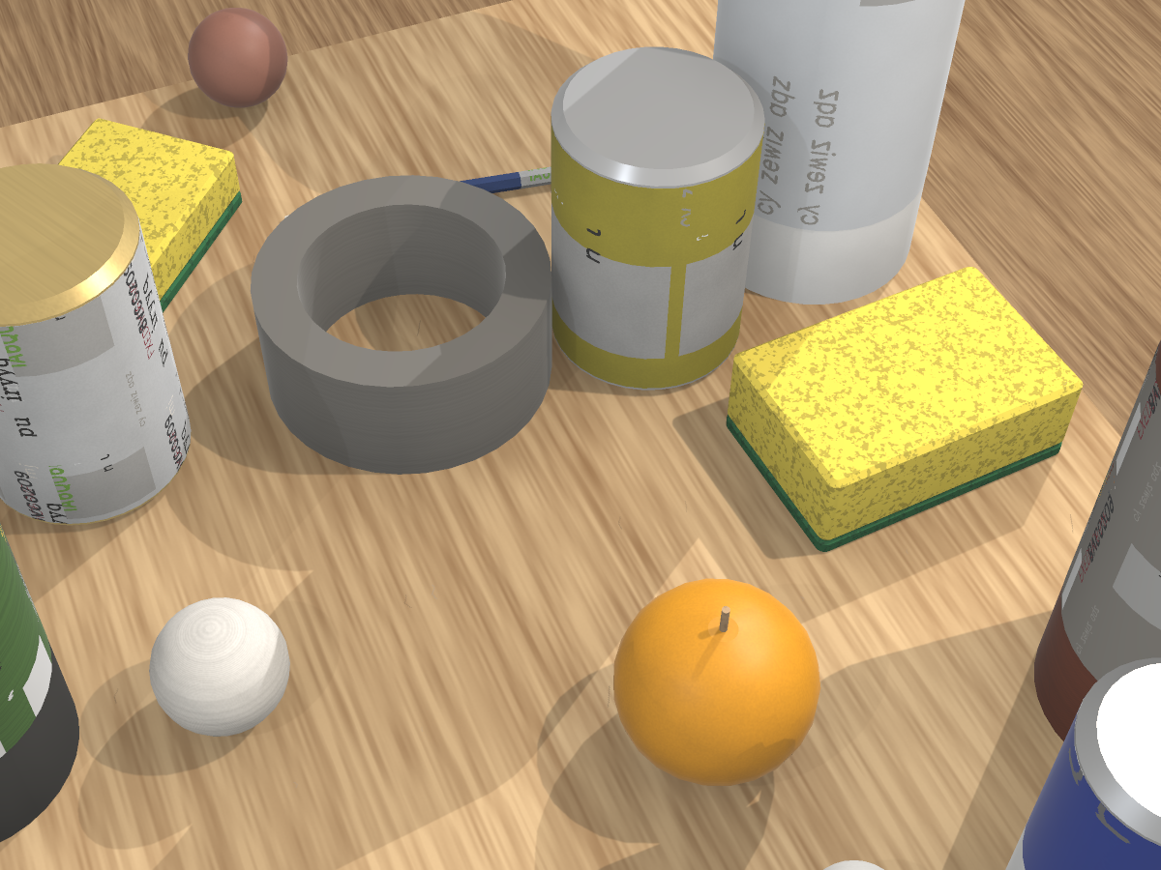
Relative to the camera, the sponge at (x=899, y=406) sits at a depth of 591 mm.
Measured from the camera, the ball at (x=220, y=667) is 519 mm away.
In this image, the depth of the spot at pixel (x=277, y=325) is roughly 601 mm.
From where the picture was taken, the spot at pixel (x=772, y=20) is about 586 mm away.
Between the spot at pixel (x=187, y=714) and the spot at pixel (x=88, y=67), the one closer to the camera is the spot at pixel (x=187, y=714).
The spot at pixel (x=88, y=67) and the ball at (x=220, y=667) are 1894 mm apart.
